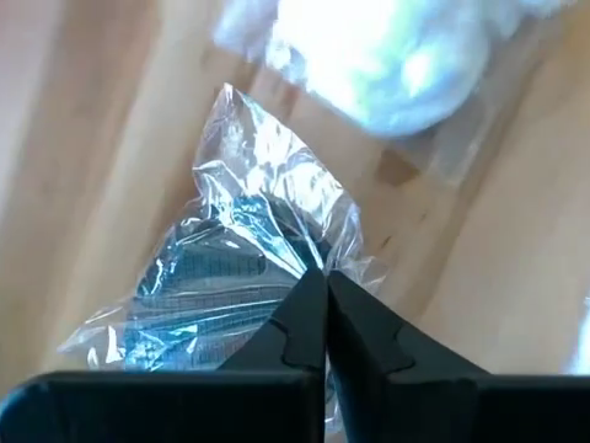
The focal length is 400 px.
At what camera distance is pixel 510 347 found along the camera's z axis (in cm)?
15.6

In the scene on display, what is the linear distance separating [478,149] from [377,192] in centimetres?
4.0

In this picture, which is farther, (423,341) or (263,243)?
(263,243)

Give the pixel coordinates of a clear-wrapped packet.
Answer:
(223, 289)

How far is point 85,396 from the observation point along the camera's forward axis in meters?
0.034

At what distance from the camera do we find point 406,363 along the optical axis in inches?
2.37

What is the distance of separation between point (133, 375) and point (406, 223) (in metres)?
0.134

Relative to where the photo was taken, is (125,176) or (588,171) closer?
(588,171)

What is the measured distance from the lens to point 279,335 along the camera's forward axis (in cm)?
6.9

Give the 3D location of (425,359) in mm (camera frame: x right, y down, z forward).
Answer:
(20, 21, 62)

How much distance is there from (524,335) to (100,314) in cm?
17.8

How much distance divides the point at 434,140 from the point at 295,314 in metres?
0.102

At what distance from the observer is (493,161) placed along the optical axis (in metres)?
0.149

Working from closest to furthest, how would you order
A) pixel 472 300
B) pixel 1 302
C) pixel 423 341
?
pixel 423 341 < pixel 472 300 < pixel 1 302

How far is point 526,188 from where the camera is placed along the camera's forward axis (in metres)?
0.149

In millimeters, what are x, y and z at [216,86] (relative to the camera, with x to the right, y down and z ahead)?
(-31, -54, 158)

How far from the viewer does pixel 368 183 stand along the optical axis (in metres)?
0.155

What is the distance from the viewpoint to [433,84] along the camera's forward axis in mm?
132
